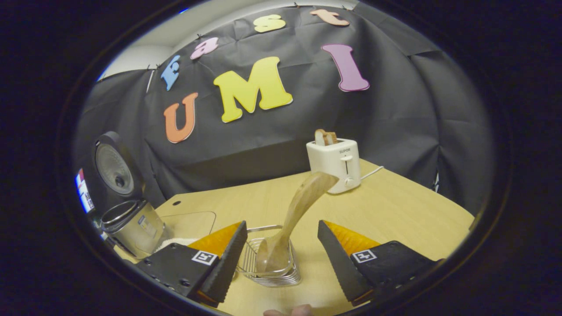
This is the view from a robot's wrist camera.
the spot at pixel x=299, y=146 camera depth (centimeters) = 59.8
camera range to the spot at pixel x=250, y=122 (centimeters) = 59.0
farther item, the spot at pixel x=354, y=95 vs the spot at pixel x=178, y=134 = spot at pixel x=178, y=134
the spot at pixel x=332, y=139 distance from viewpoint (centimeters) = 43.9
